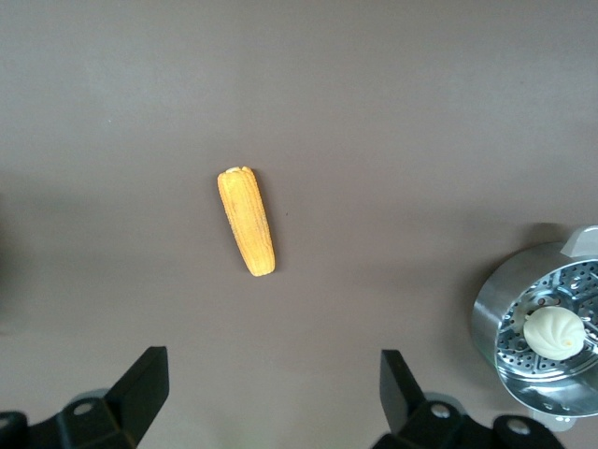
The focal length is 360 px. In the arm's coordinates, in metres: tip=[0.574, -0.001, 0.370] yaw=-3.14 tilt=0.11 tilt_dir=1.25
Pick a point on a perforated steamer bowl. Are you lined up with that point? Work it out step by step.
Perforated steamer bowl: at (543, 270)
Going straight down, the gripper lands at: (299, 211)
Error right in the picture ≈ 0.316 m
Error up in the picture ≈ -0.066 m
Picture right, in the arm's axes = (cos(yaw), sin(yaw)) = (cos(-3.14), sin(-3.14)) = (-1.000, -0.002)
Picture up, in the arm's axes = (-sin(yaw), cos(yaw)) = (0.002, -1.000)
Move = error right × picture right + error up × picture up = 0.316 × (-1.000, -0.002) + (-0.066) × (0.002, -1.000) = (-0.316, 0.065) m
Target = tip + move = (0.574, -0.001) + (-0.316, 0.065) = (0.258, 0.064) m
Distance to move = √((-0.316)² + 0.065²) = 0.323 m
Lined up (within 0.02 m)? 0.323 ≥ 0.02, so no
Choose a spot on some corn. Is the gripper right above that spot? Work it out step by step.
Corn: at (237, 184)
Going straight down, the gripper lands at: (299, 211)
Error right in the picture ≈ -0.081 m
Error up in the picture ≈ 0.045 m
Picture right, in the arm's axes = (cos(yaw), sin(yaw)) = (cos(-3.14), sin(-3.14)) = (-1.000, -0.002)
Picture up, in the arm's axes = (-sin(yaw), cos(yaw)) = (0.002, -1.000)
Move = error right × picture right + error up × picture up = -0.081 × (-1.000, -0.002) + 0.045 × (0.002, -1.000) = (0.081, -0.045) m
Target = tip + move = (0.574, -0.001) + (0.081, -0.045) = (0.655, -0.046) m
Distance to move = √(0.081² + (-0.045)²) = 0.093 m
Lined up (within 0.02 m)? 0.093 ≥ 0.02, so no
